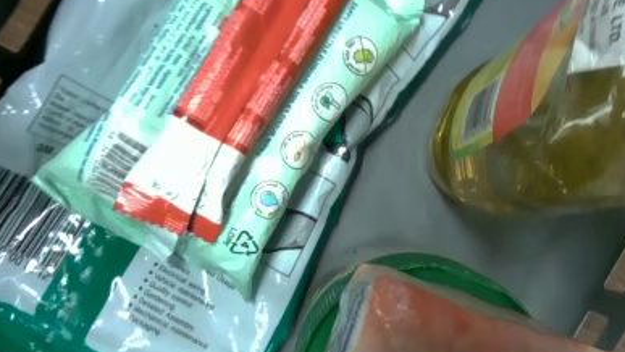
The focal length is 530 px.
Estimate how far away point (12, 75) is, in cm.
18.8
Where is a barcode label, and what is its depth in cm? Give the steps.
Pixel: (13, 222)
Endpoints: (5, 261), (39, 191)
Apparent span = √((39 − 5)² + (261 − 191)²) = 78 px
True span ≈ 2.7 cm
Distance = focal length × true span / apparent span = 530 × 2.7 / 78 = 18.3 cm
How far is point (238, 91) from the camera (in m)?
0.158
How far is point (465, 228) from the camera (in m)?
0.212
